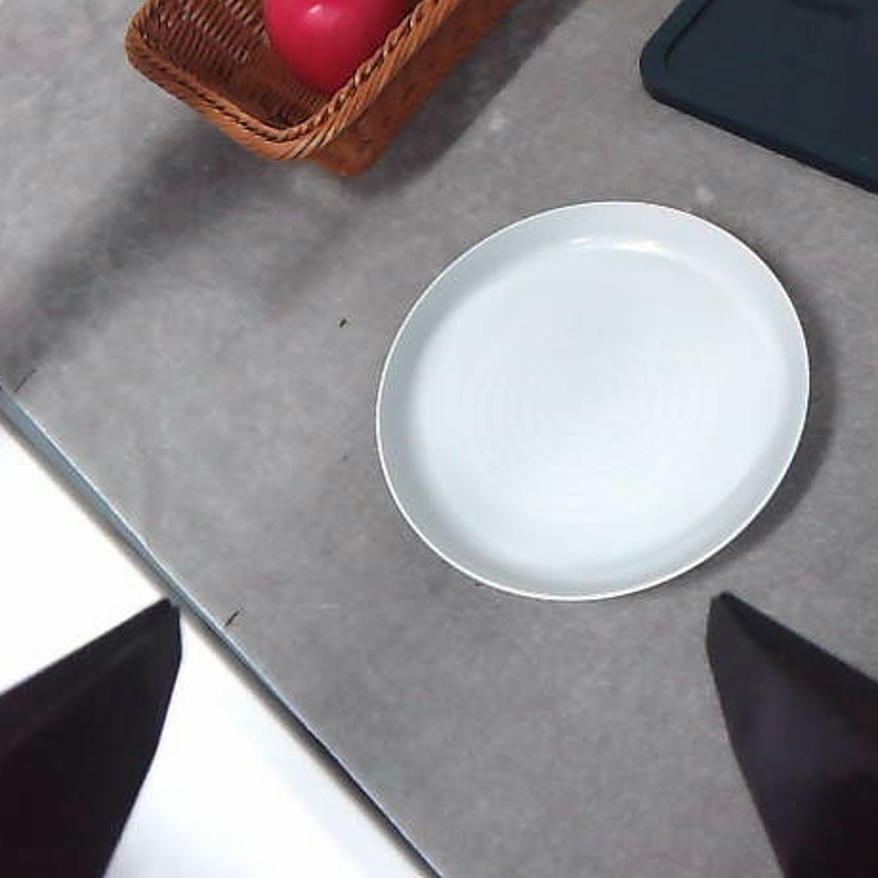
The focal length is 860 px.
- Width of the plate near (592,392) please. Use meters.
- I'd estimate 0.186 m.
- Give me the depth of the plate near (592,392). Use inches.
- Roughly 15.0 in from the viewpoint.
